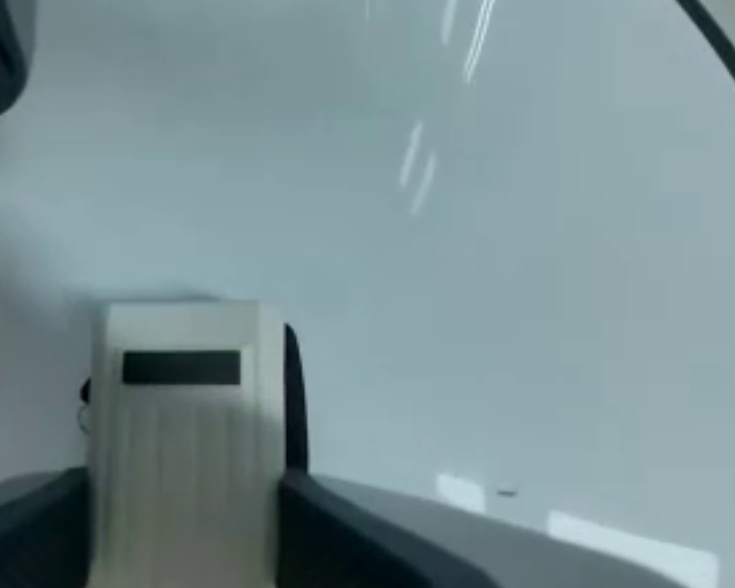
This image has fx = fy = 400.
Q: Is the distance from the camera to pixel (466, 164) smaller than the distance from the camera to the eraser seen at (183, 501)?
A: No
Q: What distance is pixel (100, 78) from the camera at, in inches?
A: 6.4 in
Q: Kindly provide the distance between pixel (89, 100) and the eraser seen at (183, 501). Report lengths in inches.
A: 7.7 in
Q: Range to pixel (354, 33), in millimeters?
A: 185 mm
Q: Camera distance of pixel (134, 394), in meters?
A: 0.087 m
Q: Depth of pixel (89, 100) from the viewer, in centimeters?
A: 15.8 cm
